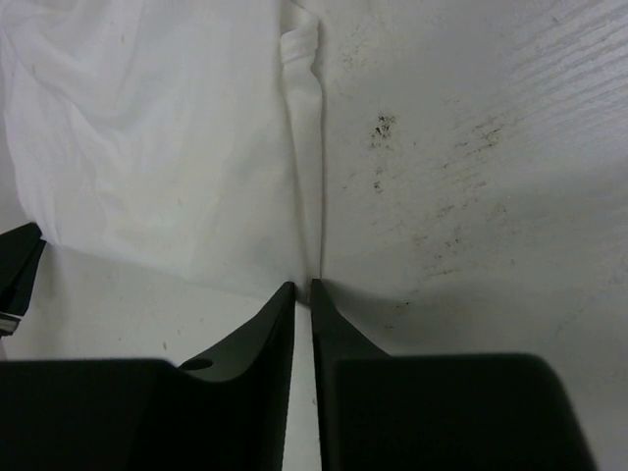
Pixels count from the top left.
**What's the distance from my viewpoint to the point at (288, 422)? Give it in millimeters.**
178 millimeters or so.

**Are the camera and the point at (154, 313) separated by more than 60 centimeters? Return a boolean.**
False

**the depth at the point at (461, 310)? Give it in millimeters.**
It's 116 millimeters away.

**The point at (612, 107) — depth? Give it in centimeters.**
Roughly 8.5 centimeters from the viewpoint.

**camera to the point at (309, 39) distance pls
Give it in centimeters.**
The depth is 13.1 centimeters.

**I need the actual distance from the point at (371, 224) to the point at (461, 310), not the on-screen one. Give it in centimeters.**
approx 3.9 centimeters

